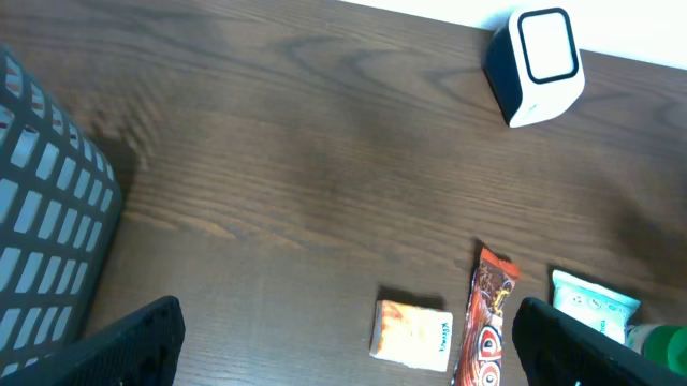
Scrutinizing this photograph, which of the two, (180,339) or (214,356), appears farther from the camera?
(214,356)

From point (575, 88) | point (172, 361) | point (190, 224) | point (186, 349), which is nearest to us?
point (172, 361)

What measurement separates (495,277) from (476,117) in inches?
8.22

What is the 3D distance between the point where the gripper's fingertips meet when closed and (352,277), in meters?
0.28

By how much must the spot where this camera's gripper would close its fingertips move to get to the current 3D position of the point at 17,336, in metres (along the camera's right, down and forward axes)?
(-0.222, 0.063, 0.139)

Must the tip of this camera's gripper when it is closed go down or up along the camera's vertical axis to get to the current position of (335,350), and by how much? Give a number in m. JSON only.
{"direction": "down", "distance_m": 0.123}

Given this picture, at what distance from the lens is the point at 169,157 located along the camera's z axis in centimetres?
39.0

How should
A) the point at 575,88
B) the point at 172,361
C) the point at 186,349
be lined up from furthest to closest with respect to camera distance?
the point at 575,88, the point at 186,349, the point at 172,361

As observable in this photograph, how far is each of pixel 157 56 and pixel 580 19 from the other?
1.836ft

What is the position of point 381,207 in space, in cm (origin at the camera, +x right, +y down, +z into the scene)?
(4.0, 1.5, 40.1)

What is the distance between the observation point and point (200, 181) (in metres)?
0.39

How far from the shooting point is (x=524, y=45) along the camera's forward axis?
39.6cm

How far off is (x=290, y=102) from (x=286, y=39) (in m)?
0.10

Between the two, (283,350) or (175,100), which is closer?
(283,350)

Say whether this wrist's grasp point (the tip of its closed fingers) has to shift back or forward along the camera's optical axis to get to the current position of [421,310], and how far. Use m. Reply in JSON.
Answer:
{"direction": "forward", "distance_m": 0.247}

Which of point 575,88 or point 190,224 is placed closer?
point 190,224

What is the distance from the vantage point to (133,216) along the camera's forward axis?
1.201 feet

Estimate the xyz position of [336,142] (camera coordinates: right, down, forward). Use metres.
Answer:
(-0.012, -0.062, 0.419)

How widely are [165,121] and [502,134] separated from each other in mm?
415

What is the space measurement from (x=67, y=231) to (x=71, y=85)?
0.23 metres

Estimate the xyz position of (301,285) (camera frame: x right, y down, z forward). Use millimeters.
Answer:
(-48, 96, 364)

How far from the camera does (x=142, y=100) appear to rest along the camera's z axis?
1.337ft

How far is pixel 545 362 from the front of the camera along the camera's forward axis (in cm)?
8.3

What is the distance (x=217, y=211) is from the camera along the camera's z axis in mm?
378

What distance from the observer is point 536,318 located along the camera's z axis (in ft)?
0.28

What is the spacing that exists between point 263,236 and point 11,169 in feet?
0.70

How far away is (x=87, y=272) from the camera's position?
0.32 metres
